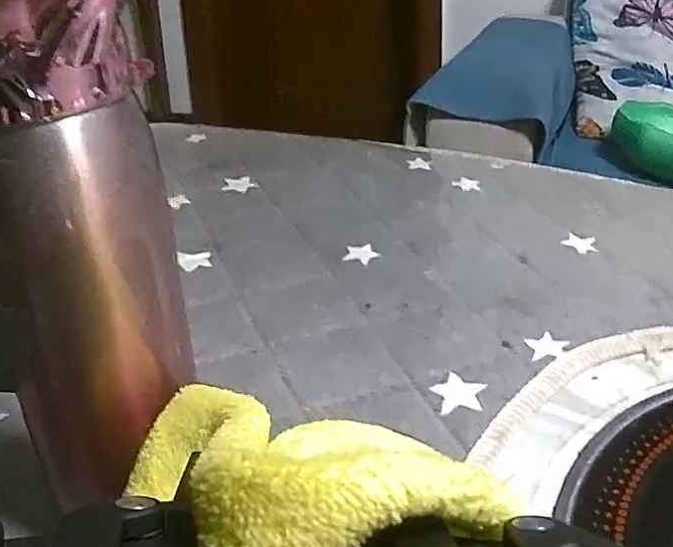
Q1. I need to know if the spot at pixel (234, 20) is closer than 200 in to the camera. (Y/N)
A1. Y

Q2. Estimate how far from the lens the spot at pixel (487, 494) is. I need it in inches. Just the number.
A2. 3.6

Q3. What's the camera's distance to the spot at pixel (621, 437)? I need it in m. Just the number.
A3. 0.294

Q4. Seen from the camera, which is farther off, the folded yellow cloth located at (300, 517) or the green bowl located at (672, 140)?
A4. green bowl

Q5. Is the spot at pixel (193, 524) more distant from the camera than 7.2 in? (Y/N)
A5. N

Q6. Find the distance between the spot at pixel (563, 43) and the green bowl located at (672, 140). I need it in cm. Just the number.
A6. 47.0

